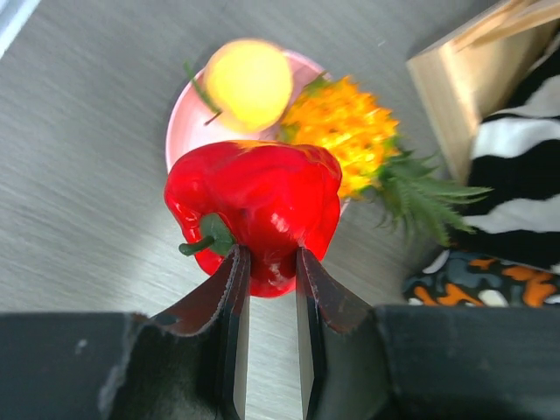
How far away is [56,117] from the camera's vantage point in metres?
0.293

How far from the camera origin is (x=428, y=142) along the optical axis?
43.4cm

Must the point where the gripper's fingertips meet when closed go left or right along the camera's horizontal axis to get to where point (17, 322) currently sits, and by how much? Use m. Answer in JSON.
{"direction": "left", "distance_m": 0.022}

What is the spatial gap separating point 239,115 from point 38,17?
184 millimetres

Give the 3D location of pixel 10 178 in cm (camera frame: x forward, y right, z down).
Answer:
(28.6, -22.7, -2.9)

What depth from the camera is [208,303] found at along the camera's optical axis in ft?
0.275

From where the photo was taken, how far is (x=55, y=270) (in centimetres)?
30.6

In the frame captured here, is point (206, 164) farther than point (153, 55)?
No

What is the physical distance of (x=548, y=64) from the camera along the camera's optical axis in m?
0.399

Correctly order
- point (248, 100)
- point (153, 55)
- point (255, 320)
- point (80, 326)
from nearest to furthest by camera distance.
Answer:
point (80, 326), point (248, 100), point (153, 55), point (255, 320)

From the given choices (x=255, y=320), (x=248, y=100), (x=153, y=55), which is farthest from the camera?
(x=255, y=320)

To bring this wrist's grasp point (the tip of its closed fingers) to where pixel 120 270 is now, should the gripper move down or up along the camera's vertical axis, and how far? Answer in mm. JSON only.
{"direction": "down", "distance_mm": 38}

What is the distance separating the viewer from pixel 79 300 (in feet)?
1.035

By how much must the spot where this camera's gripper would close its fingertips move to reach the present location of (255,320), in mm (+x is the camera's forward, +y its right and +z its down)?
(231, -24, 102)

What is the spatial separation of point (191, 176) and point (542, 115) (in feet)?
1.378

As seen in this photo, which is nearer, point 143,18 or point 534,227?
point 143,18

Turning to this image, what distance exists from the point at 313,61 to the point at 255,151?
0.878 ft

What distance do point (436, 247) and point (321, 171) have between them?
36.5cm

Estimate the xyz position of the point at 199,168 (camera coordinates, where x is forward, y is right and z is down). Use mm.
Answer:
(146, -34, -18)

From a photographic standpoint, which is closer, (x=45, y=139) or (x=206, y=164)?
(x=206, y=164)

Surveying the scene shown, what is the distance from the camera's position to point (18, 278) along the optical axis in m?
0.296

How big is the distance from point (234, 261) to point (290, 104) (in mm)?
235

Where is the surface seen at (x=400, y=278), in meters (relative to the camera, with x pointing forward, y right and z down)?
(0.445, 0.155, 0.087)

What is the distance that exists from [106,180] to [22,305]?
131 millimetres

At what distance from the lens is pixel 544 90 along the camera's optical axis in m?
0.391

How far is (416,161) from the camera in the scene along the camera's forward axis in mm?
307

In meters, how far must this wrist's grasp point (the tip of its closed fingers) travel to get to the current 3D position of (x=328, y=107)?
0.169
